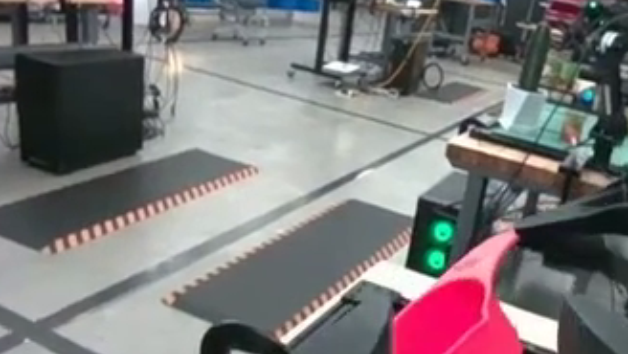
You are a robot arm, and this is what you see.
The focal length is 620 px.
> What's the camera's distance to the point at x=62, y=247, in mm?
2726 mm from the camera.
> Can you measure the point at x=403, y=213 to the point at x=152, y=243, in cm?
Somewhere around 133.1 cm.
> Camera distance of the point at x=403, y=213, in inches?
That's 135.5 in.
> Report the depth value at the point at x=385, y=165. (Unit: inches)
I'd say 166.0 in.
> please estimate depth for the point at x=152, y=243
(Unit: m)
Somewhere near 2.856 m.
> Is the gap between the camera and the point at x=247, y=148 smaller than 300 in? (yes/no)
yes
